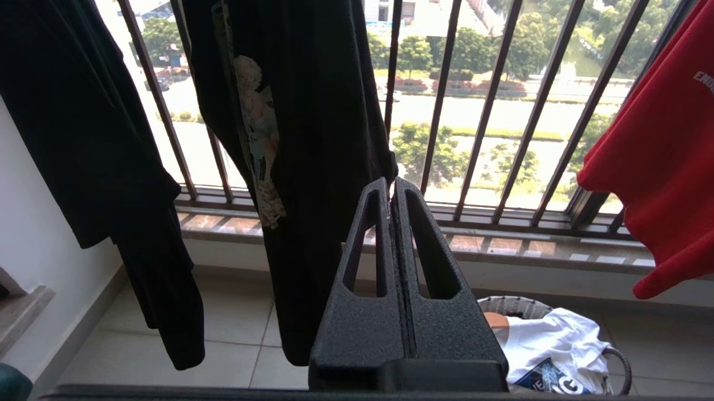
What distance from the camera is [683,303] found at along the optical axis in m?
1.297

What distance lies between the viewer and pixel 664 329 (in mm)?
1305

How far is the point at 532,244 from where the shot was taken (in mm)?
1236

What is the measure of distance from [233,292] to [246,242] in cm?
25.8

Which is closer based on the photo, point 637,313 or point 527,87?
point 527,87

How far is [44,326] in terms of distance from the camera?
3.621ft

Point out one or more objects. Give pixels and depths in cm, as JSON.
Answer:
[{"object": "laundry basket", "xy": [507, 305], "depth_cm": 100.3}]

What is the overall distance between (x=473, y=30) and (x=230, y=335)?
1222 millimetres

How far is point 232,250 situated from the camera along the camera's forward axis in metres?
1.330

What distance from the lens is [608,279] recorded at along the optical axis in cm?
123.9

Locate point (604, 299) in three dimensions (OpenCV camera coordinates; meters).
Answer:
(0.925, 0.347, 1.329)

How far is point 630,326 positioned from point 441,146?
0.994m

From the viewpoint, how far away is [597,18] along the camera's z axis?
2.688 ft

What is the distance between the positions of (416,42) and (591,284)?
3.388 feet

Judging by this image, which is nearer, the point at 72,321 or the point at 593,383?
the point at 593,383

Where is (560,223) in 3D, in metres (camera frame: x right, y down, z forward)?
(0.703, 0.059, 1.232)

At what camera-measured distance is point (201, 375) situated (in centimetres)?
119.2

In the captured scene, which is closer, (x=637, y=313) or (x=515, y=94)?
(x=515, y=94)
